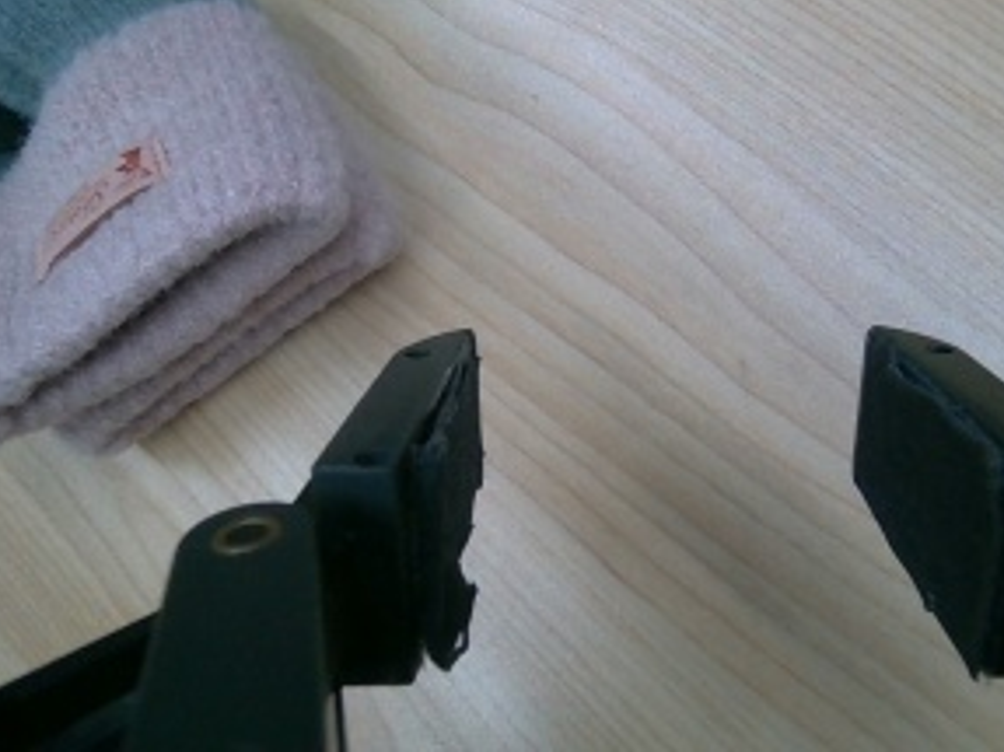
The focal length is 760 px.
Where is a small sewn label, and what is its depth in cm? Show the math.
Pixel: (138, 169)
Endpoints: (40, 251), (161, 151)
Size in the image = sqrt((161 - 40)^2 + (251 - 151)^2) = 157 px
True size: about 2.7 cm
Distance = focal length * true size / size in the image = 760 * 2.7 / 157 = 13.1 cm
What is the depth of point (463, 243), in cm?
16.4
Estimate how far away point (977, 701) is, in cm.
14.0
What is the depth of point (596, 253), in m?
0.16
